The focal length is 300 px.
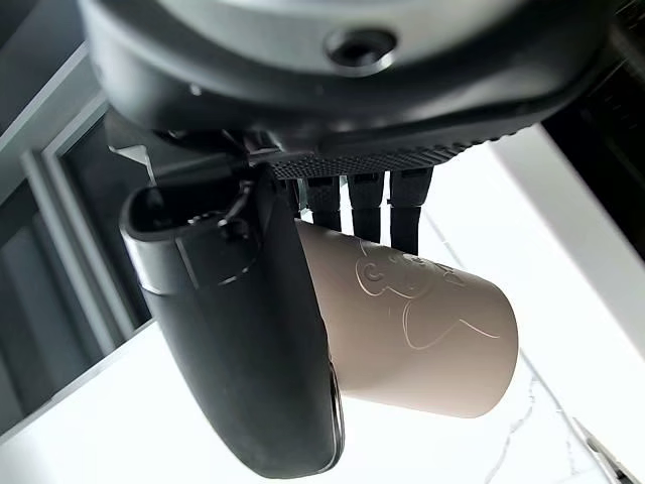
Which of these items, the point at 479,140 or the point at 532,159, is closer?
the point at 479,140

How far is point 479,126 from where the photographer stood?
0.180ft

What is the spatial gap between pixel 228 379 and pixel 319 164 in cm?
6.2

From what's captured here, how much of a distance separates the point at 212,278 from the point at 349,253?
0.234 ft

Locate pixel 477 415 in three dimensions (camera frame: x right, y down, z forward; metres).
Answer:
(0.070, 0.074, 0.137)

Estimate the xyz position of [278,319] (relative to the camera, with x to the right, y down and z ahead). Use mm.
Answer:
(-9, 14, 65)

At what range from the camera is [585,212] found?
0.221m

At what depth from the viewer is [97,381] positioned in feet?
2.935

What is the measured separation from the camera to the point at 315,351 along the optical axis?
7.6 cm

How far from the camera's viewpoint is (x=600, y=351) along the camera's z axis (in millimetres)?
249

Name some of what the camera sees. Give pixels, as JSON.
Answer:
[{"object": "cup", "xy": [423, 322]}]

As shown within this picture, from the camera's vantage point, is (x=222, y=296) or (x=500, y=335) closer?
(x=222, y=296)

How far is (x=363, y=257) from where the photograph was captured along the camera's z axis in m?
0.122

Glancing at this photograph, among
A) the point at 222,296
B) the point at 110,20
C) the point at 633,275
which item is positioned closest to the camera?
the point at 110,20

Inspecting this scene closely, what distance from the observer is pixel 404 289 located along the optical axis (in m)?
0.123

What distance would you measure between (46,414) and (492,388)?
4.318 ft

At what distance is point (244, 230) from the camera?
0.182ft

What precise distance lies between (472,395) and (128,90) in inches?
5.98
